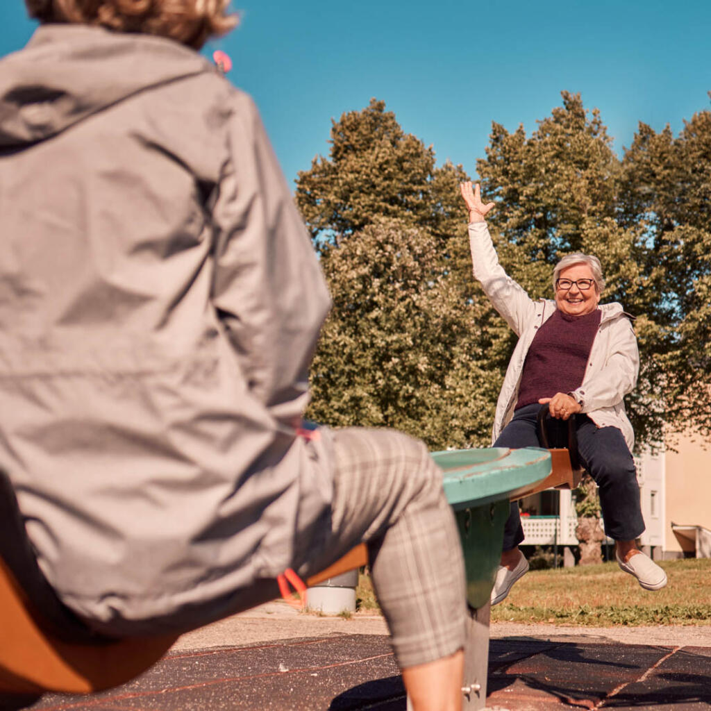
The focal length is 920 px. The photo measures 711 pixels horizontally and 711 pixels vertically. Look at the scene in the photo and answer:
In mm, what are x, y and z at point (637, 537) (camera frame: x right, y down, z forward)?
(1307, 844, 4266)

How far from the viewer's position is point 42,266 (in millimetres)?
1346

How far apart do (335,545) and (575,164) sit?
24387 mm

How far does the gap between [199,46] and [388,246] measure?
889 inches

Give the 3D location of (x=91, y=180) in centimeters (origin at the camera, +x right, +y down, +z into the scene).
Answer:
(-38, -25, 134)

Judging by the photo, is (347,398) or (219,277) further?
(347,398)

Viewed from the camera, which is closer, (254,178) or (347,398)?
(254,178)

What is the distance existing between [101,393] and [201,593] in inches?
13.1

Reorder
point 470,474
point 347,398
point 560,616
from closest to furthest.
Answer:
1. point 470,474
2. point 560,616
3. point 347,398

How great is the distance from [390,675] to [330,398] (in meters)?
18.5

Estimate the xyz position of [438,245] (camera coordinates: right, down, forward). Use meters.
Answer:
(2.68, -3.56, 29.77)

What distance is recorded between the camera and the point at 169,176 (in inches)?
53.4

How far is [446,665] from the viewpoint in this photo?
64.5 inches

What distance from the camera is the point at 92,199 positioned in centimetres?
133

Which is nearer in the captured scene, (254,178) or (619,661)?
(254,178)

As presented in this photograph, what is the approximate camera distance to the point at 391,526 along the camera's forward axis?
5.65ft

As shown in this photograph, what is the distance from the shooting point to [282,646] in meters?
5.35

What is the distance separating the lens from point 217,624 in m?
9.03

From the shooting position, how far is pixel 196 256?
1377mm

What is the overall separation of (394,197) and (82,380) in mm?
29905

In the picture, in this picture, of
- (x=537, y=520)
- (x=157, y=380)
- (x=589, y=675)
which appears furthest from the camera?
(x=537, y=520)

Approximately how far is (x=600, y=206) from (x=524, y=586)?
11.2m

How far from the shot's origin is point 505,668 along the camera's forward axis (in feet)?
14.8
